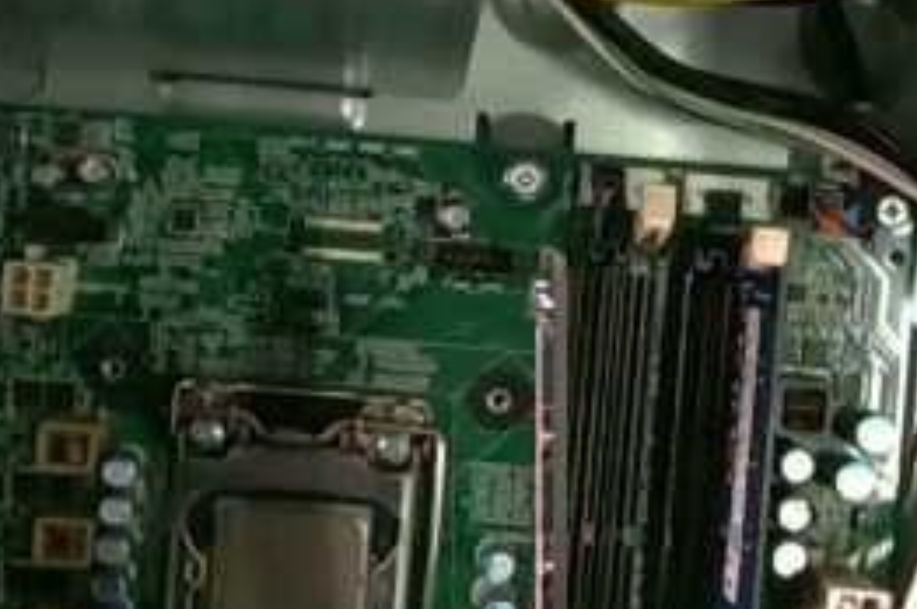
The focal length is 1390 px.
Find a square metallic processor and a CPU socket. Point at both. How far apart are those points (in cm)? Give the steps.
Square metallic processor: pixel (288, 586), depth ≈ 26.5 cm
CPU socket: pixel (306, 498), depth ≈ 26.6 cm
Gap across the image ≈ 1.7 cm
Depth gap = 26.6 - 26.5 = 0.1 cm
Straight-line distance = √(gap across the image² + depth gap²) = √(1.7² + 0.1²) = 1.7 cm
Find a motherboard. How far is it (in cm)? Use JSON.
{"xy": [166, 470], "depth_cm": 26.9}
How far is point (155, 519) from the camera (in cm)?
26.9
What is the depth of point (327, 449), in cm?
26.7
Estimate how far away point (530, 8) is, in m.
0.281
